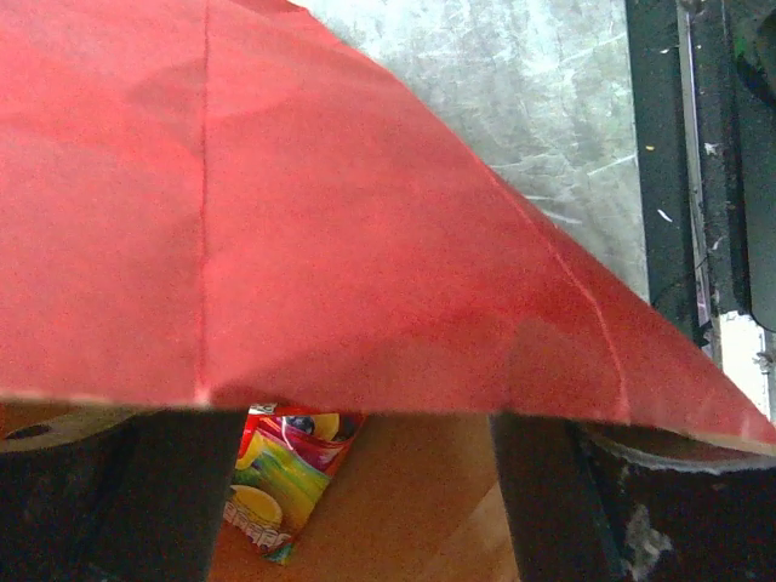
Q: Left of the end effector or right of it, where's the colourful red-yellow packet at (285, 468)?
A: left
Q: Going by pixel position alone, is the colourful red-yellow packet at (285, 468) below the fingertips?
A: yes
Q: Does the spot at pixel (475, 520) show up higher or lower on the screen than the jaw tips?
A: lower
